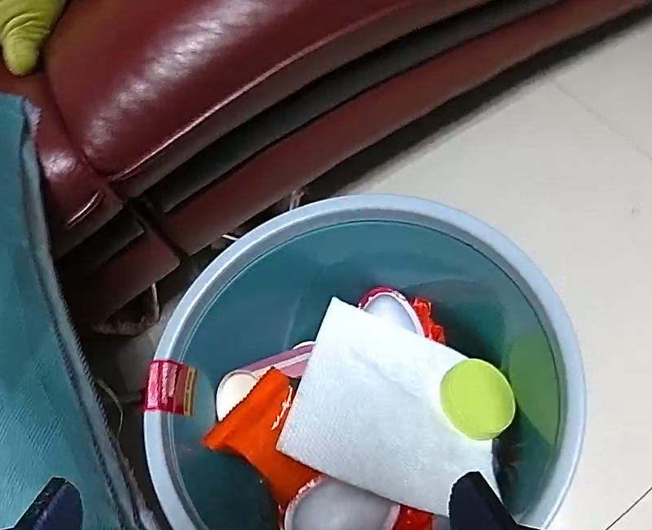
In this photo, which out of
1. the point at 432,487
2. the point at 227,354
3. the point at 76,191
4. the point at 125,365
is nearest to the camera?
the point at 432,487

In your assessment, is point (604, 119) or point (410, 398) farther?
point (604, 119)

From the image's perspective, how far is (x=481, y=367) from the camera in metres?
0.32

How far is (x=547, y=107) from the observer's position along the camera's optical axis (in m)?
0.87

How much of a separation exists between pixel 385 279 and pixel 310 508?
16.5cm

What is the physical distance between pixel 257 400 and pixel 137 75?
39.7 centimetres

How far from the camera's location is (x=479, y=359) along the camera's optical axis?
327 millimetres

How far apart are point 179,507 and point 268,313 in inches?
5.88

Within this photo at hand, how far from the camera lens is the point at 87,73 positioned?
50.7cm

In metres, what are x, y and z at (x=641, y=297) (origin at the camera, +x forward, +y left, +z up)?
(0.653, -0.484, -0.027)

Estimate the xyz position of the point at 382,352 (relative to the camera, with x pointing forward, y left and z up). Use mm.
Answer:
(321, -37, -56)

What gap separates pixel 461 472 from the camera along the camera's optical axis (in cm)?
26.5

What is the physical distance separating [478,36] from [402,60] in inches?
6.00

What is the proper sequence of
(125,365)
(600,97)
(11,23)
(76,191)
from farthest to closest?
(600,97) → (125,365) → (11,23) → (76,191)

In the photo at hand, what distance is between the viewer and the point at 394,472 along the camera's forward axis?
0.24 m

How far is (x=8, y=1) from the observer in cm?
55.0

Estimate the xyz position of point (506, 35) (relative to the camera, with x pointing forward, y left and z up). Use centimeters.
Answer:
(70.4, -29.3, 37.5)

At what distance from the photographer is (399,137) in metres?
0.90

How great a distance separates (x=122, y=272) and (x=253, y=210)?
0.668ft

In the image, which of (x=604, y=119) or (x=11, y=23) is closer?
(x=11, y=23)

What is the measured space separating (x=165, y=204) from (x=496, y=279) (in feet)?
1.49

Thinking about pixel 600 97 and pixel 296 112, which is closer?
pixel 296 112

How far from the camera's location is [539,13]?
70.6cm
